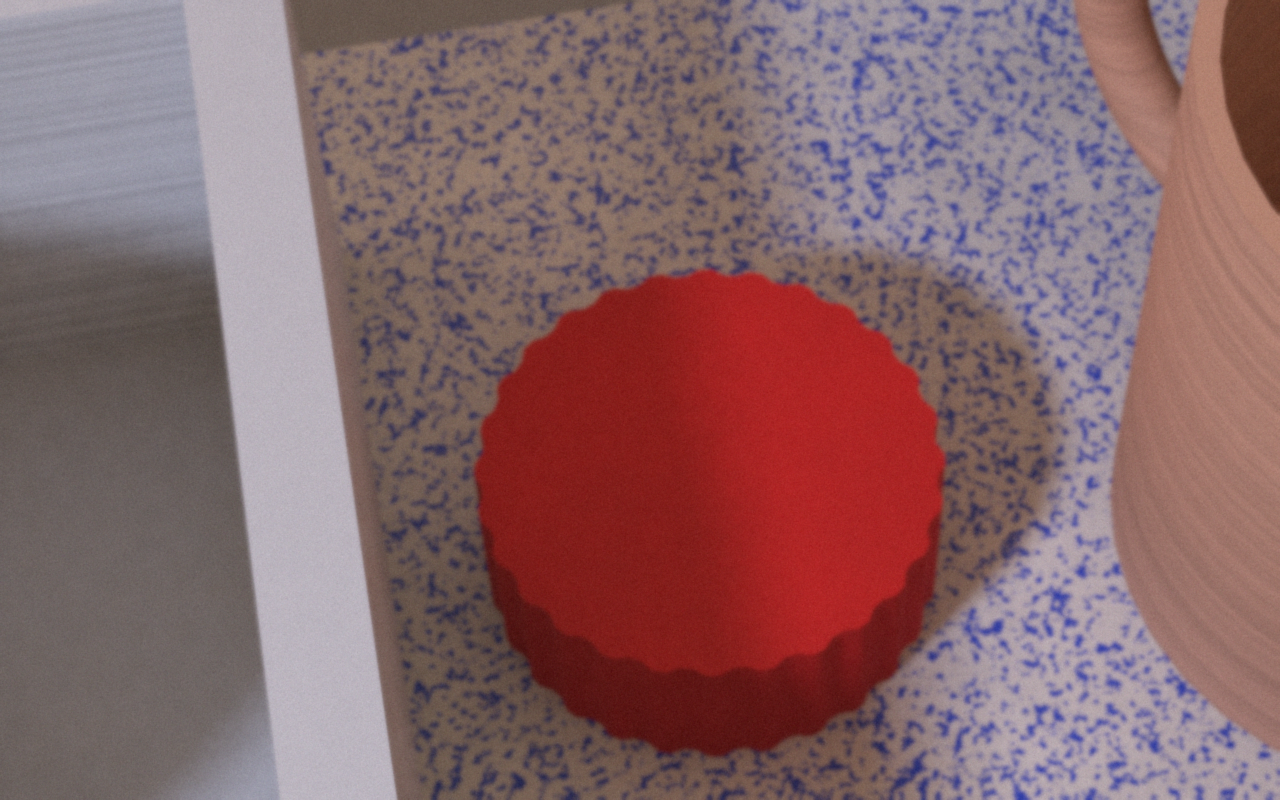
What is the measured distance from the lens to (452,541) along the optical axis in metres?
0.415

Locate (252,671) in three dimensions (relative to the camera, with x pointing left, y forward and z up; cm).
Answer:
(5.1, 40.3, -3.6)

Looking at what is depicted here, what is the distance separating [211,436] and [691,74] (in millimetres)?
92

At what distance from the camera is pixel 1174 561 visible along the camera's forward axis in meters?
0.385

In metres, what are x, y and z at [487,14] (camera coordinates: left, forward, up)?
(0.023, 0.463, 0.058)

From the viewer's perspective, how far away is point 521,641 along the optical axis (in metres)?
0.402

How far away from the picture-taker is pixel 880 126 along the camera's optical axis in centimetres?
44.9

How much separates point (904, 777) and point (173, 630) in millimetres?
98

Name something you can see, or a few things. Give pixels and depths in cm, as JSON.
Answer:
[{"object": "cap", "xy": [711, 511], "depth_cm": 38.9}]

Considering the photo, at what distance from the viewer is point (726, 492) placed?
15.37 inches

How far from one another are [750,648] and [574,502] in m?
0.031

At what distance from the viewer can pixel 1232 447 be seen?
35.3 cm

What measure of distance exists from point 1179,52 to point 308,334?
0.547 feet

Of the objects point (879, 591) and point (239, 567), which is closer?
point (879, 591)

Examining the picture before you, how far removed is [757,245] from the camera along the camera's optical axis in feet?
1.439

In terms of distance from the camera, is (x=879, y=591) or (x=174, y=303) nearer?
(x=879, y=591)

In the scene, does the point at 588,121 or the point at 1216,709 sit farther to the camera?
the point at 588,121

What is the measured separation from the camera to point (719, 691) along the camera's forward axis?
0.381 meters
